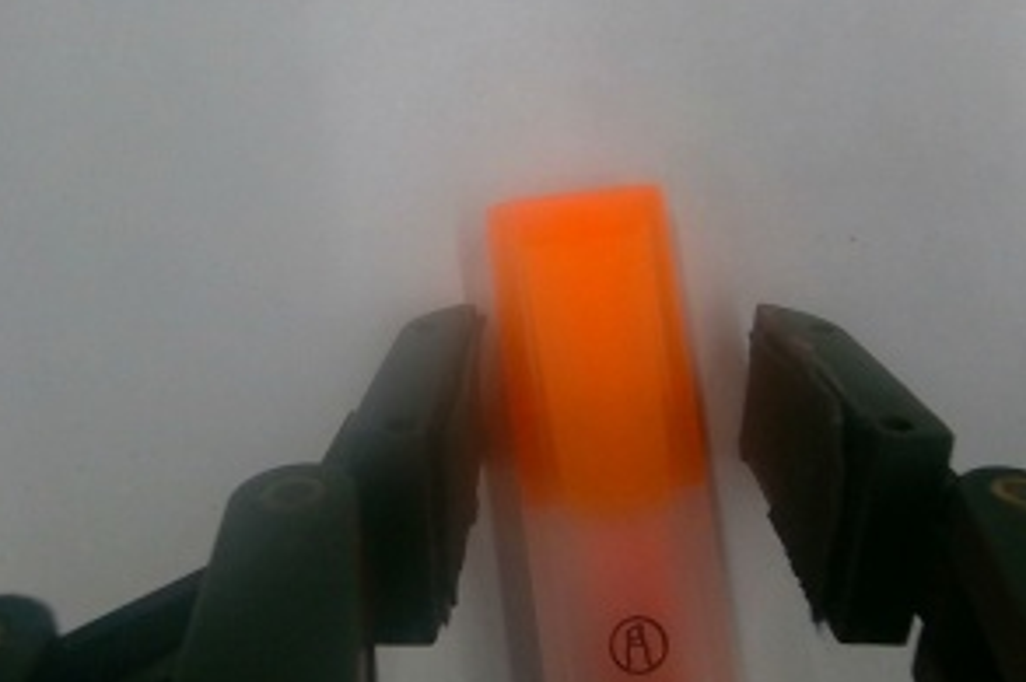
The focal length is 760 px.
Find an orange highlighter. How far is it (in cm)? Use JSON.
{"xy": [604, 435], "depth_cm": 9.5}
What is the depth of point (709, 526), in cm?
10.9
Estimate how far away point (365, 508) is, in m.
0.069
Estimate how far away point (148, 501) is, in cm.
10.8
